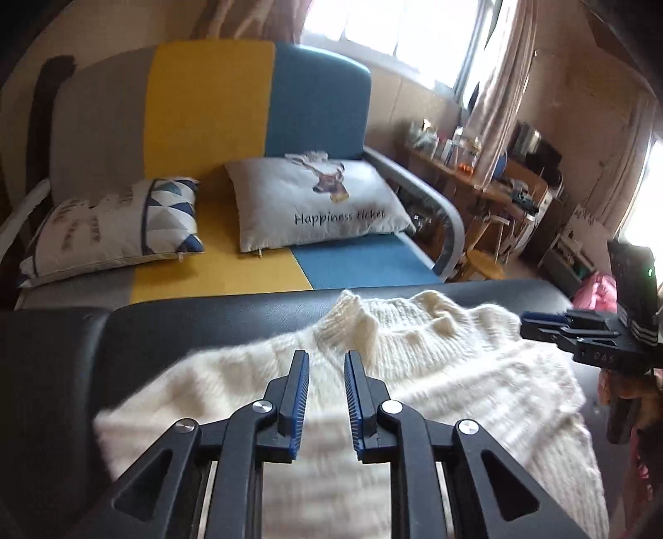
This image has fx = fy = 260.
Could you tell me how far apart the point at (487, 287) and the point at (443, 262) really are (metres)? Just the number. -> 0.318
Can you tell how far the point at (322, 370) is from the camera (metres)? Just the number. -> 0.176
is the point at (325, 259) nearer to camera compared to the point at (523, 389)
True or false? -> false
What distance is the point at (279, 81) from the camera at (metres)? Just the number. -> 0.575
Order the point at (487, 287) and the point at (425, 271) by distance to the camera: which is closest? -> point at (487, 287)
